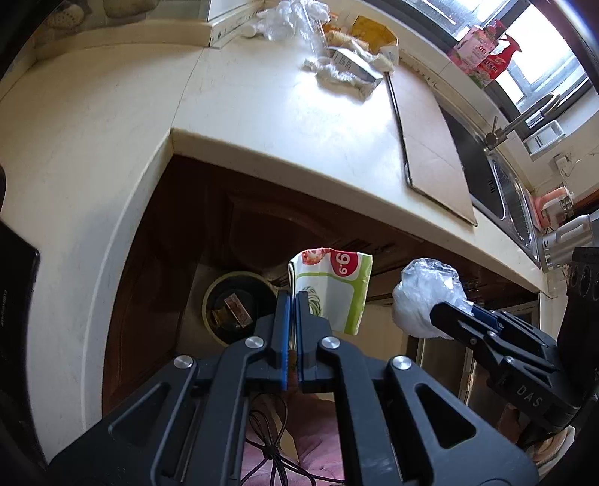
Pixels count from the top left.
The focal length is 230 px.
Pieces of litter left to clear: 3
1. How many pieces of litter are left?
There are 3 pieces of litter left to clear.
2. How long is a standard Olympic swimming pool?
50 metres
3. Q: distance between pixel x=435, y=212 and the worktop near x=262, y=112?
Roughly 0.257 m.
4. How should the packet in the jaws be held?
Grip it firmly but gently so it doesn't tear or slip out.
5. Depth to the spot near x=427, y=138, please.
Roughly 0.328 m.
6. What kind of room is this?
It looks like a kitchen, with a counter and a sink by the window.
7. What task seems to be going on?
It looks like rubbish is being picked up and thrown away.
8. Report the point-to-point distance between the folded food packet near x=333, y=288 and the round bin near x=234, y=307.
Roughly 0.744 m.
